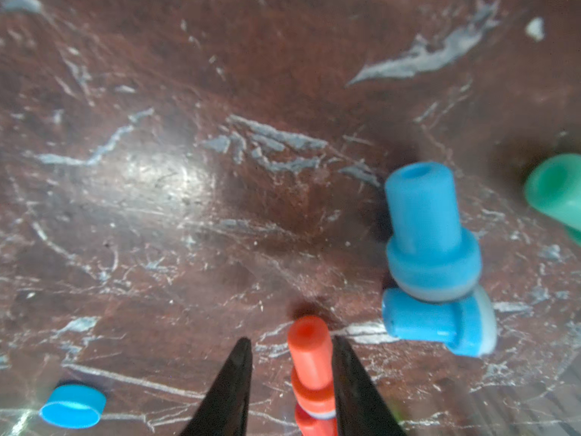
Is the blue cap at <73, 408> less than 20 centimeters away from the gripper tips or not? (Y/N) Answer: Y.
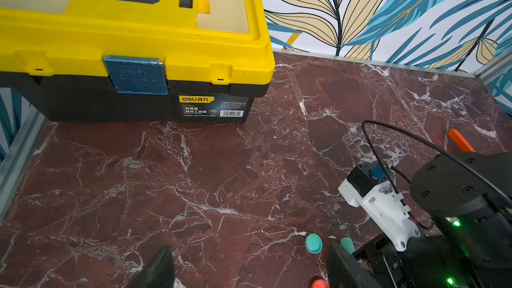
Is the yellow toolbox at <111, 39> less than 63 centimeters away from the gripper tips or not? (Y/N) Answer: Y.
